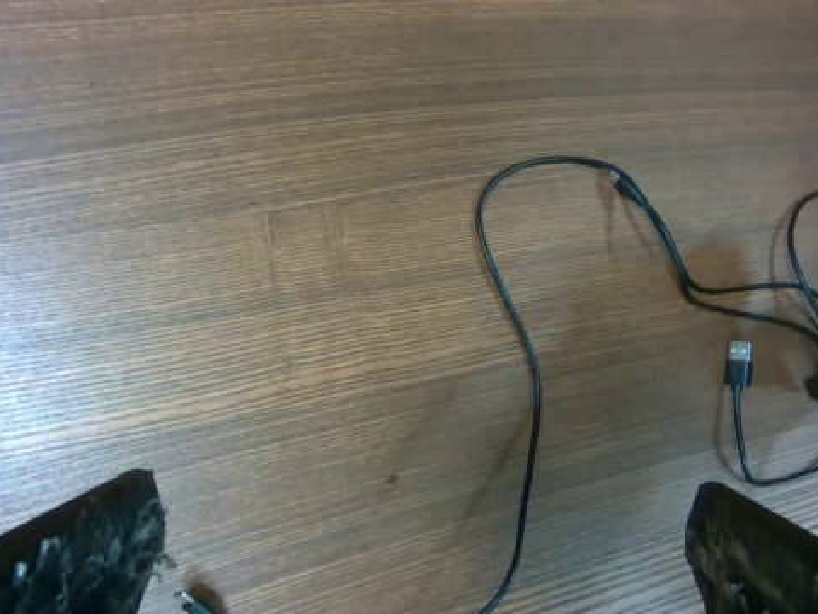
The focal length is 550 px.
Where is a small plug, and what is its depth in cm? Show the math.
Location: (740, 359)
Opposite edges: (736, 389), (741, 342)
Size in pixels = sqrt((741 - 736)**2 + (389 - 342)**2) = 47 px
True size ~ 3.1 cm
Depth = focal length * true size / size in pixels = 550 * 3.1 / 47 = 36.3 cm
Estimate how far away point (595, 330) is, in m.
0.334
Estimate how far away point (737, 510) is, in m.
0.082
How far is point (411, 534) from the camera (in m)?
0.293
